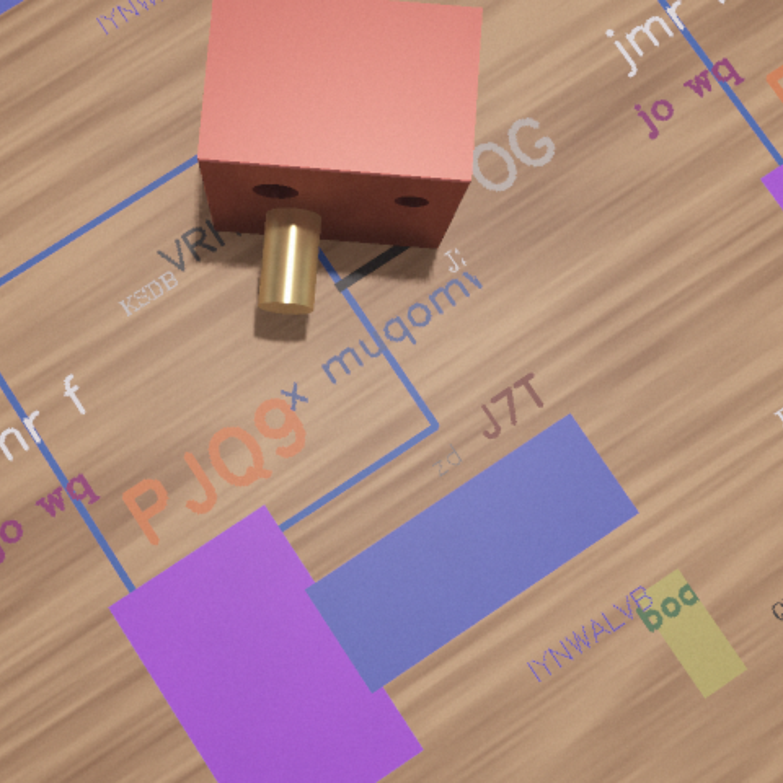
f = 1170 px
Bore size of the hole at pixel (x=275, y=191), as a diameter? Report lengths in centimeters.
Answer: About 1.3 centimetres.
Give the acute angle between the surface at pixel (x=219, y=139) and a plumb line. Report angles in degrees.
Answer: About 90 degrees.
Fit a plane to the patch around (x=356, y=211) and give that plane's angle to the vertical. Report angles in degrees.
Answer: About 0 degrees.
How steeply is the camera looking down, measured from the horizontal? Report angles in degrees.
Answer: About 81 degrees.
